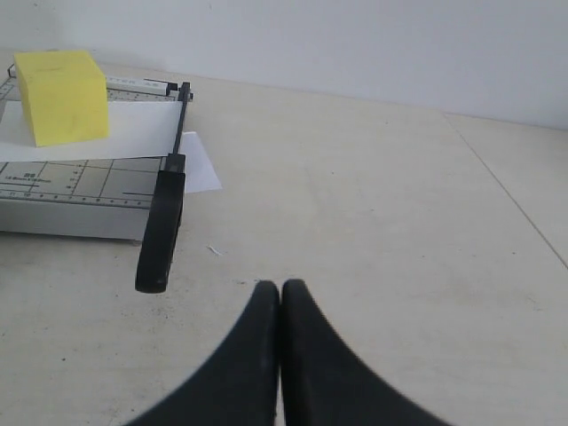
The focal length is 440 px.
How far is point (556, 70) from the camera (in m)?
0.69
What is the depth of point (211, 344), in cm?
30.3
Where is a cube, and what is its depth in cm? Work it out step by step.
Location: (62, 83)
Edge pixels: (57, 51), (70, 141)
Size in the image = sqrt((70 - 57)**2 + (141 - 51)**2) = 91 px
Physical size ~ 8.1 cm
Distance from the camera = focal length * physical size / size in the image = 440 * 8.1 / 91 = 39.2 cm
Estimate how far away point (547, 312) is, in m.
0.39
